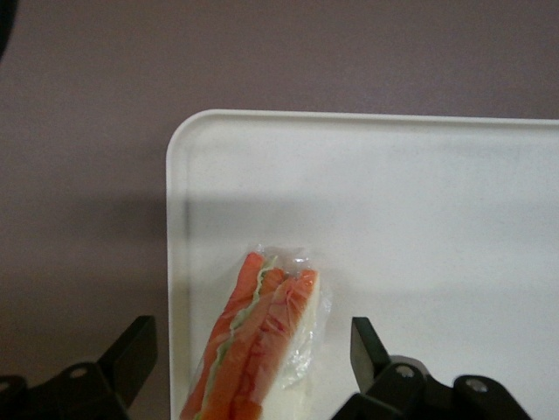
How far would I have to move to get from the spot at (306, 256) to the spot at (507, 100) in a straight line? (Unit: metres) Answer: 0.169
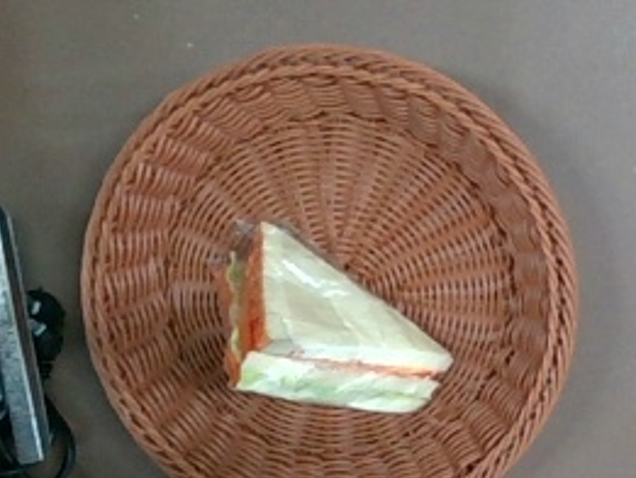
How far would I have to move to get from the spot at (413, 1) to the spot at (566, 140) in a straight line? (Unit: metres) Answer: 0.124
